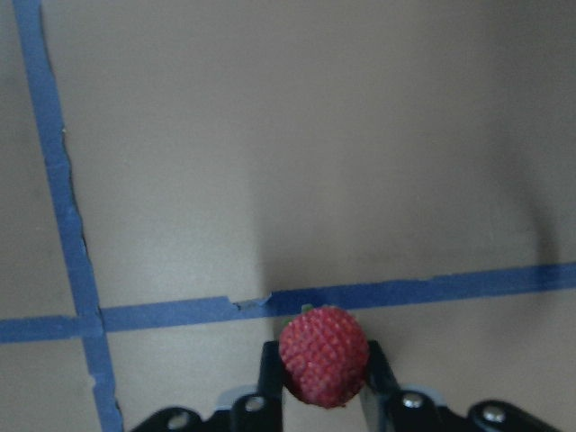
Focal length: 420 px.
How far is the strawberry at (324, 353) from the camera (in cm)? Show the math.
Actual span ≈ 3.1 cm
Opposite edges: (316, 308), (334, 407)
Span in pixels = sqrt((334 - 316)^2 + (407 - 308)^2) = 101 px
Distance = focal length * actual span / span in pixels = 420 * 3.1 / 101 = 12.9 cm
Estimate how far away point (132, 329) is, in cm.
16.0
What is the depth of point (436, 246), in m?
0.149
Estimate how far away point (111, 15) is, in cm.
14.0
